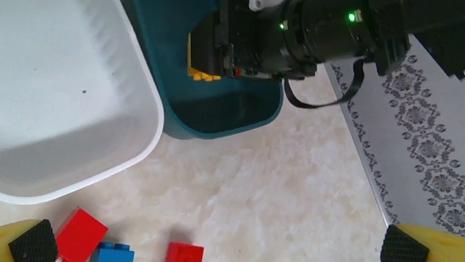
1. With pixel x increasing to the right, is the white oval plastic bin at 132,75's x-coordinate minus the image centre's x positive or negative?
negative
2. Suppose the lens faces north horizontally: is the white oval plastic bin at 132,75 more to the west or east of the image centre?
west
